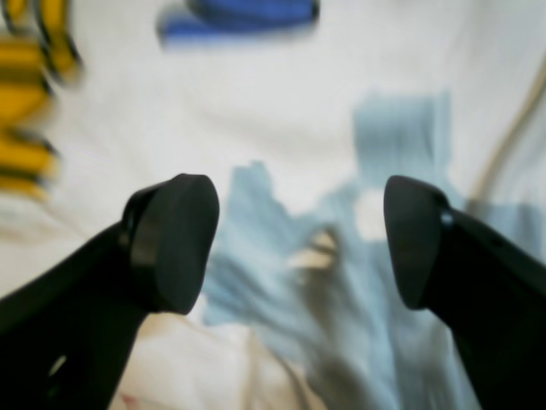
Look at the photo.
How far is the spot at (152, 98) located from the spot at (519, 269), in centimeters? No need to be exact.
17
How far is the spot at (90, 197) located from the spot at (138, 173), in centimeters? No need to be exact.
3
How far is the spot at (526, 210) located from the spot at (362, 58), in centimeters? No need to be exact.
10
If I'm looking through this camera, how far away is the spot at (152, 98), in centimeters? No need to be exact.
17
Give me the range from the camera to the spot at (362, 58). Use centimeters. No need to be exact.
14
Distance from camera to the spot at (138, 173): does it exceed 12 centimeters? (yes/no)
yes
